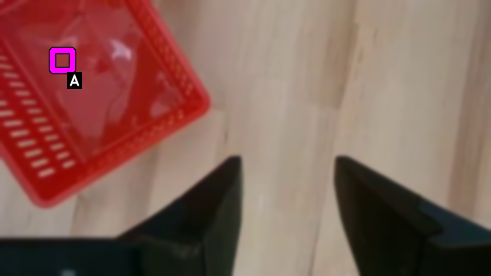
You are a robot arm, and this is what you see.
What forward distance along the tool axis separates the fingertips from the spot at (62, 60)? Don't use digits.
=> Five inches
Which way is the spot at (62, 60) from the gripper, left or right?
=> Left
